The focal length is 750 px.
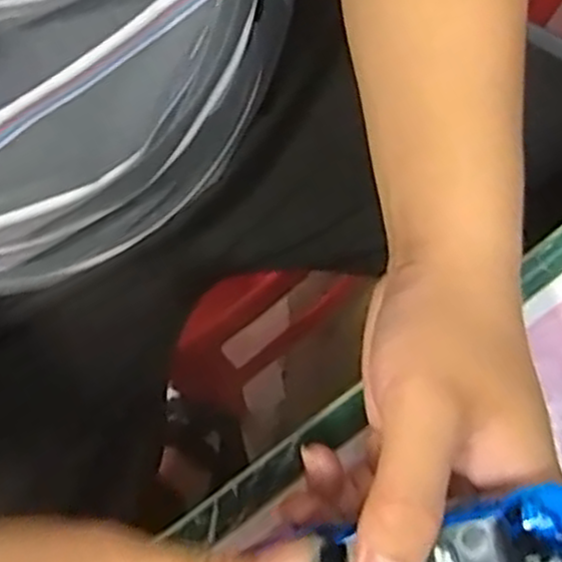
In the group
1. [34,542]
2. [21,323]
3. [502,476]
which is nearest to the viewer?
[34,542]

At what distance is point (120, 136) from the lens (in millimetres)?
314

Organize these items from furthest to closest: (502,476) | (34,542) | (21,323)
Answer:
(21,323) → (502,476) → (34,542)

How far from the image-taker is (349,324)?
39.80 inches

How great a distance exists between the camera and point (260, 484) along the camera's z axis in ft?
1.07

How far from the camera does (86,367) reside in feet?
1.47

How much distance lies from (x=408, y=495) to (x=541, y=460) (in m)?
0.06

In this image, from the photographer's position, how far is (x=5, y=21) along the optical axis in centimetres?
26.1

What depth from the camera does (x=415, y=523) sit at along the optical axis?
0.23 m

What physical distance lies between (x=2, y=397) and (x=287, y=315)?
24.98 inches

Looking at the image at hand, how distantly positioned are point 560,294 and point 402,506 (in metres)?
0.14

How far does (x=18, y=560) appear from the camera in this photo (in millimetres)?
215

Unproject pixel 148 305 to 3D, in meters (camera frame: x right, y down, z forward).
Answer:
(-0.079, 0.012, 0.462)

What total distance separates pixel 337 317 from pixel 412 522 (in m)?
0.79

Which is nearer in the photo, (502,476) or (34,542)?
(34,542)

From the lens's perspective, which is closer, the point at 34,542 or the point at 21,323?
the point at 34,542

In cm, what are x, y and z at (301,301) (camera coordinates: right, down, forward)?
(2.8, 2.3, 104.9)

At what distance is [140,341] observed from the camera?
46.9 centimetres

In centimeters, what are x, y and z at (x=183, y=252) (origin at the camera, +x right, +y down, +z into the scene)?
(-5.8, -1.9, 45.7)

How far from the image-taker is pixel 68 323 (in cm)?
43.8

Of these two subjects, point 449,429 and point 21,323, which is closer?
point 449,429

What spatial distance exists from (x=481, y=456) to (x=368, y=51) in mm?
179
